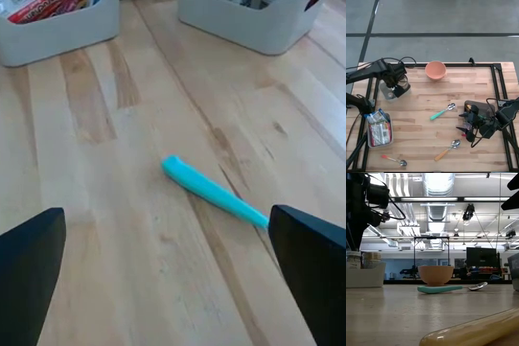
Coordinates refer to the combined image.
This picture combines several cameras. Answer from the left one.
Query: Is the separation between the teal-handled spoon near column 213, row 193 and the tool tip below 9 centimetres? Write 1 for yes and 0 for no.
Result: 0
